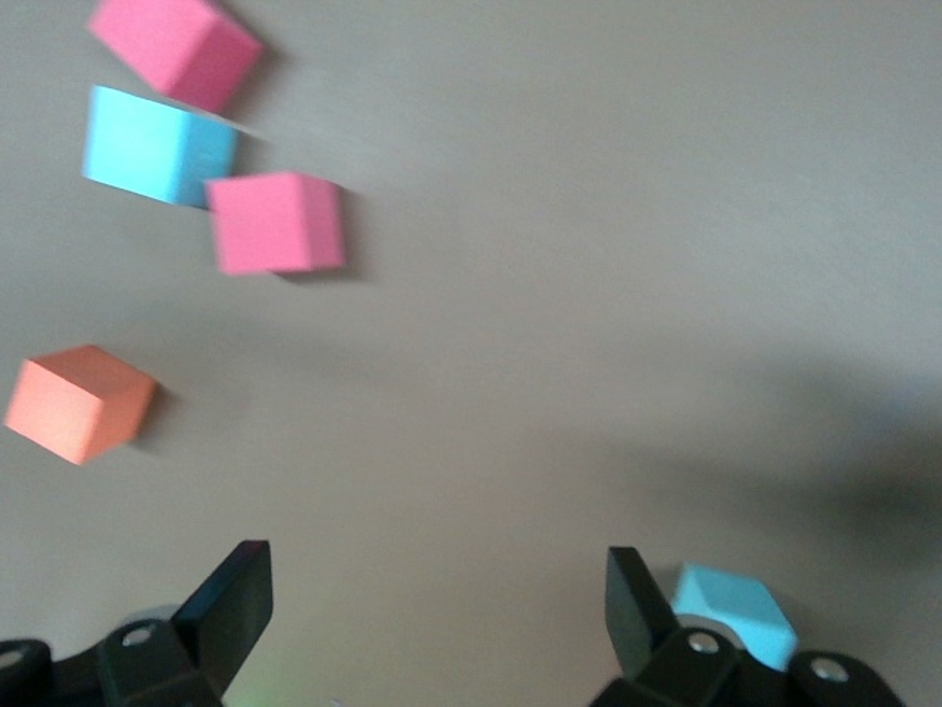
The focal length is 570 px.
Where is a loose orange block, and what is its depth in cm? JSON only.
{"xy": [80, 402], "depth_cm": 40.7}
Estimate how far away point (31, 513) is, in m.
0.505
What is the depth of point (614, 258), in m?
0.398
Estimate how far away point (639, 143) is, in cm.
38.0
